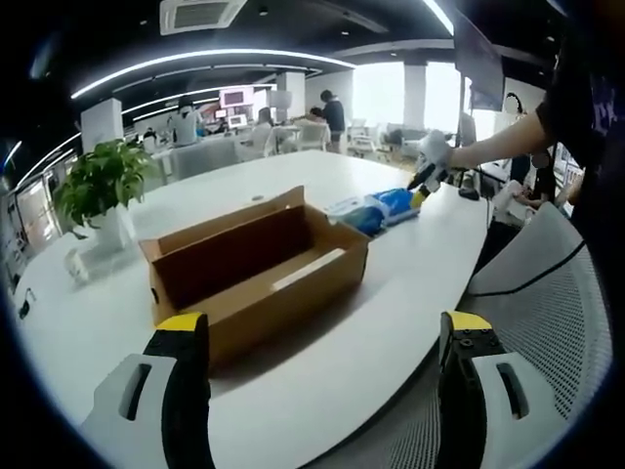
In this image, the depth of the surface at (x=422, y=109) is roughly 4.011 m.
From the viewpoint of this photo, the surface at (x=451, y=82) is 3.145 m away.
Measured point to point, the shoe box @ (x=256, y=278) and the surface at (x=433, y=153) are 0.454 m apart.
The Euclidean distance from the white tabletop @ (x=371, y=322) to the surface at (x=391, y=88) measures 5.749 m.
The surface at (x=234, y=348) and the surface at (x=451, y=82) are 5.480 m apart.
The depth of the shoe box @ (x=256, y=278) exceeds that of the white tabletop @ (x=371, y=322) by 0.072 m.
